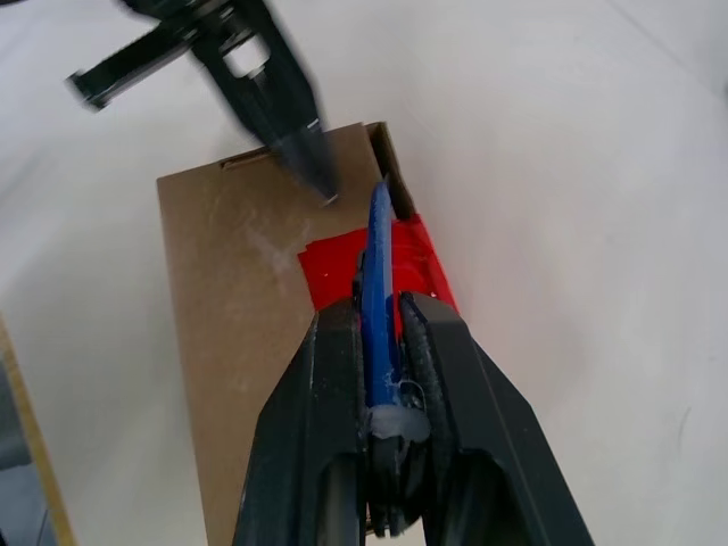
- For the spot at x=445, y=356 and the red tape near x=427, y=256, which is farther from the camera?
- The red tape near x=427, y=256.
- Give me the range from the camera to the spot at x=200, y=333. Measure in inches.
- Approx. 6.1 inches.
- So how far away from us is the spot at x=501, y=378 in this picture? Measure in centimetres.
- Approx. 6.7 centimetres.
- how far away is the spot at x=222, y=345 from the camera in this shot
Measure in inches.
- Approx. 6.0 inches.
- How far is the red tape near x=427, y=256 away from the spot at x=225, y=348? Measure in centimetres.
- Approx. 7.5 centimetres.
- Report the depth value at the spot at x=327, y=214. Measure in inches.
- Approx. 6.5 inches.
